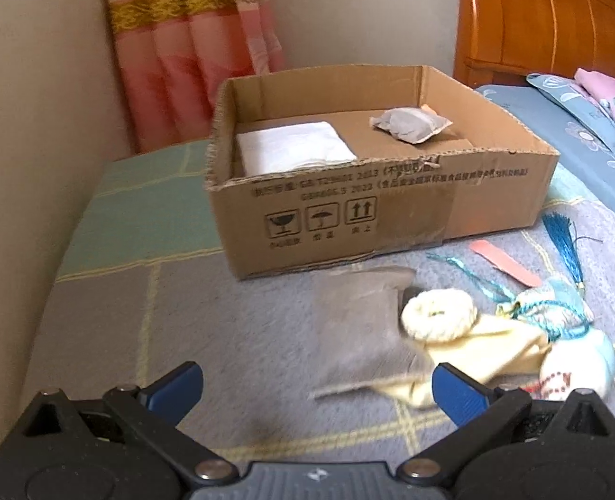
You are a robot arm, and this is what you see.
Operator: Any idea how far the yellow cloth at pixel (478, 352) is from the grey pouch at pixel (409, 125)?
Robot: approximately 24.6 centimetres
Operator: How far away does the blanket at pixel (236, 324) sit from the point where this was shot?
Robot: approximately 21.5 centimetres
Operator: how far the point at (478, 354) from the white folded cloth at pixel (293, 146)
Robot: approximately 23.9 centimetres
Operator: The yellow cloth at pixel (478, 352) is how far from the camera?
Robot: approximately 15.8 centimetres
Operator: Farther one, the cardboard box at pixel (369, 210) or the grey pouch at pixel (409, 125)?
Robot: the grey pouch
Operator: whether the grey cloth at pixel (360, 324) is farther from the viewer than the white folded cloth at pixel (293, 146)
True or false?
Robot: false
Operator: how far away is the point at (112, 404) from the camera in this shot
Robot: approximately 7.8 centimetres
